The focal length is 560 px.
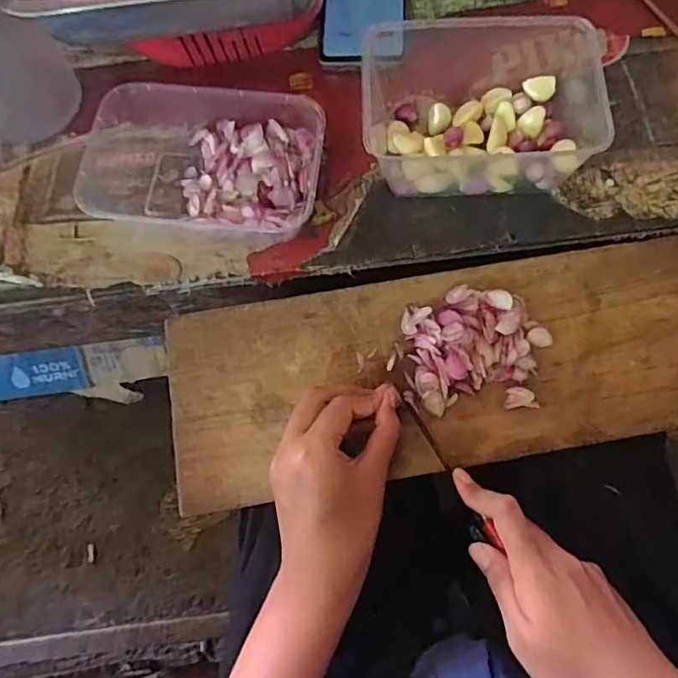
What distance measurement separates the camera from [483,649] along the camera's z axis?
0.37m

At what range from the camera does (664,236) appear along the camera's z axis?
1.401ft

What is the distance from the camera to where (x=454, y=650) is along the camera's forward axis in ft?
1.23

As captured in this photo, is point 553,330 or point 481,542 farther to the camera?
point 553,330

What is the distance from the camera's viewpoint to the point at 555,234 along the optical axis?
433 millimetres

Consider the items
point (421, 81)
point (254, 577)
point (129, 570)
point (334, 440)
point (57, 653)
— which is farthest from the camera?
point (129, 570)

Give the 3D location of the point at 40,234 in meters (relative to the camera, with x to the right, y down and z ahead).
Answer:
(-0.231, -0.081, 0.474)

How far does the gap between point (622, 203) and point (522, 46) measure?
0.566ft

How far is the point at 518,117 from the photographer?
44.8 centimetres

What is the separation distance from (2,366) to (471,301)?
78.3 cm

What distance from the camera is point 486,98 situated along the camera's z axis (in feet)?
1.49

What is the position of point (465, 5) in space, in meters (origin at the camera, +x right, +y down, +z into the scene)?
(0.118, -0.302, 0.505)

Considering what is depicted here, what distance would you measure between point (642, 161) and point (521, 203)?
109mm

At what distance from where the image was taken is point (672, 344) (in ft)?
1.31

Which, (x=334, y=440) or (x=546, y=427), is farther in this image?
(x=546, y=427)

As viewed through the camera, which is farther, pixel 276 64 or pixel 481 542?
pixel 276 64

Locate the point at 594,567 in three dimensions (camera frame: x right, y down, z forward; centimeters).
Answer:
(15.9, 14.1, 32.9)

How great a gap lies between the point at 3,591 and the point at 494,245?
106.2 cm

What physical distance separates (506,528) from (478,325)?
5.77 inches

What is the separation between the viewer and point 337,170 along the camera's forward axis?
470 millimetres

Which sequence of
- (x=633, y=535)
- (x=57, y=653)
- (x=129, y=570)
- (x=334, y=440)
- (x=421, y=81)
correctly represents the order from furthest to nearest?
(x=129, y=570) → (x=57, y=653) → (x=421, y=81) → (x=633, y=535) → (x=334, y=440)

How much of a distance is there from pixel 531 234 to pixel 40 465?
102.7 cm

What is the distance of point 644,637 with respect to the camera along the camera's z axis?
30.4 centimetres
